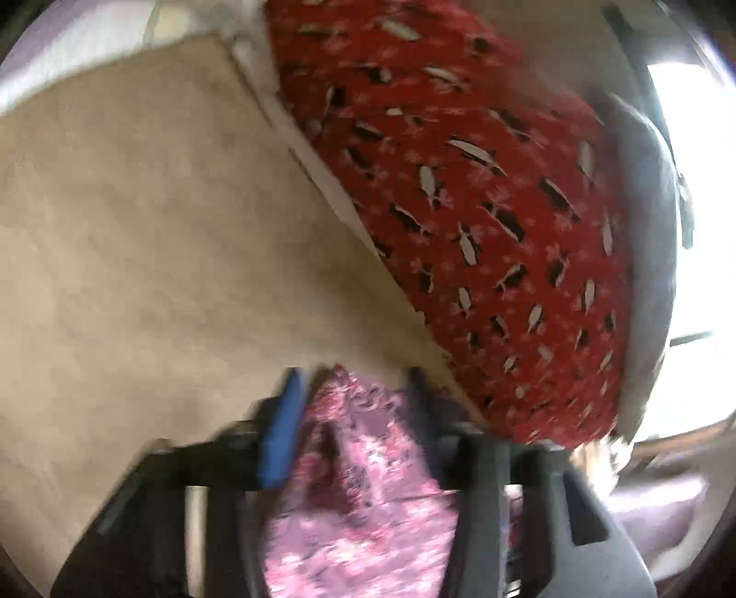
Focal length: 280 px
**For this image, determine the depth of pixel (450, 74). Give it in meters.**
0.177

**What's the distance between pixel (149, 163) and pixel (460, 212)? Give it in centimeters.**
27.5

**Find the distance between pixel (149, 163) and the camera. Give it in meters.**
0.120

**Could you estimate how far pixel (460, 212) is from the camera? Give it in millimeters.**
270

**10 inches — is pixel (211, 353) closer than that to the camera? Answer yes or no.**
yes

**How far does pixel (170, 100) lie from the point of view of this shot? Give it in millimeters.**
126

